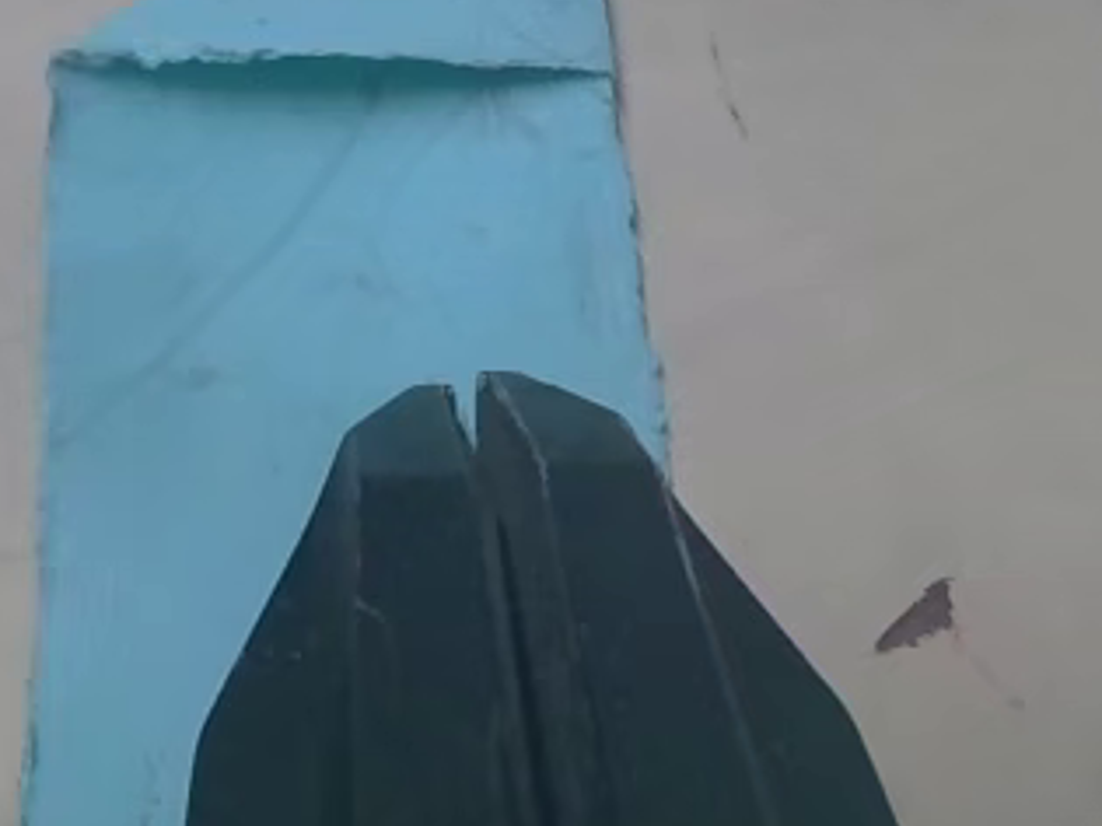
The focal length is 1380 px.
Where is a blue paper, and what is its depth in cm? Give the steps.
Pixel: (337, 180)
Endpoints: (47, 338), (655, 367)
Apparent size = sqrt((655 - 47)^2 + (367 - 338)^2) = 609 px
True size ≈ 5.0 cm
Distance = focal length * true size / apparent size = 1380 * 5.0 / 609 = 11.3 cm
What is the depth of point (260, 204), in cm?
11.9
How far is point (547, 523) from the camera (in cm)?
7.2
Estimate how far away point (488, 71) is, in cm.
12.6
